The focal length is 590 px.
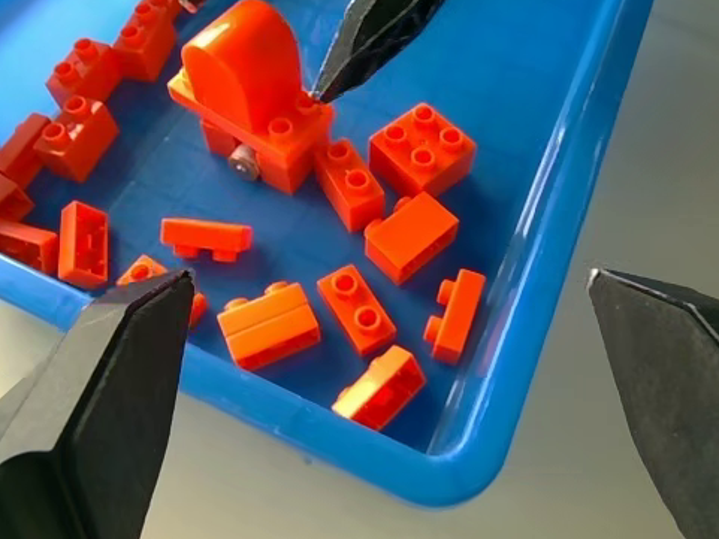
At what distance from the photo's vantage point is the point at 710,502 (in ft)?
0.227

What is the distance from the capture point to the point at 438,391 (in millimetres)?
190

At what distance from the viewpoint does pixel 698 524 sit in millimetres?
72

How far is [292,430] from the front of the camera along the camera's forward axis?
136 millimetres

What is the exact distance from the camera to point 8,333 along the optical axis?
19.7 centimetres

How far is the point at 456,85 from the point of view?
0.828 ft

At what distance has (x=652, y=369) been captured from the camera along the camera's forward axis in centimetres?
8.1

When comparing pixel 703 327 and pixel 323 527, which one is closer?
pixel 703 327

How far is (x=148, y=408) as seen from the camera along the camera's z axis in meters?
0.079

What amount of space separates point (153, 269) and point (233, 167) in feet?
0.174

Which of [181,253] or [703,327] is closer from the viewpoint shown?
[703,327]

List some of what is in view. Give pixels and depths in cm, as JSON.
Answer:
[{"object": "battery", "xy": [242, 166], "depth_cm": 22.2}]

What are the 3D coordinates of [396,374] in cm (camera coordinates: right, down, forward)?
(1.1, 3.2, 17.9)

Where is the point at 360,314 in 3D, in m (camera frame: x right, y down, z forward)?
(0.001, 0.015, 0.191)

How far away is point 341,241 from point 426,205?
3.4 centimetres

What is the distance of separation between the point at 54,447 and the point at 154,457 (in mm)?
26

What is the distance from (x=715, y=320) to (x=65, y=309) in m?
0.141

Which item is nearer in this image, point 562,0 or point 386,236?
point 386,236
